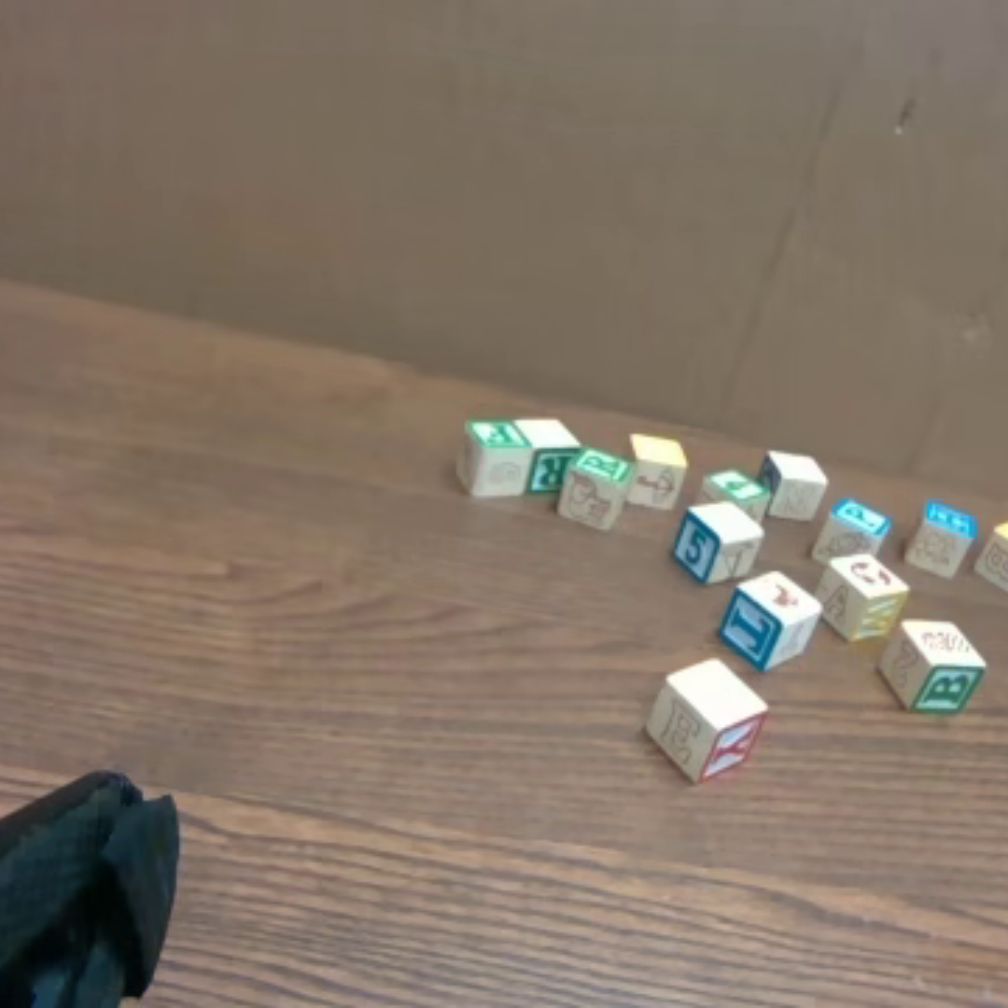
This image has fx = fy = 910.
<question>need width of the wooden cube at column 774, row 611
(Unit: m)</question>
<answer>Something like 0.04 m.</answer>
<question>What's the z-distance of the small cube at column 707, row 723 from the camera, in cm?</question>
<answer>About 34 cm.</answer>
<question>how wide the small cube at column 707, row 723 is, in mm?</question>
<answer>Maybe 42 mm.</answer>
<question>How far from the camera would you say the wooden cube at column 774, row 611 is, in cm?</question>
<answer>About 41 cm from the camera.</answer>
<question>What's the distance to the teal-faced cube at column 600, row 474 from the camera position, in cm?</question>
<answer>Around 48 cm.</answer>
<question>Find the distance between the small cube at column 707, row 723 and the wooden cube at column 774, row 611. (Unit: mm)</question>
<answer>Around 89 mm, point to point.</answer>
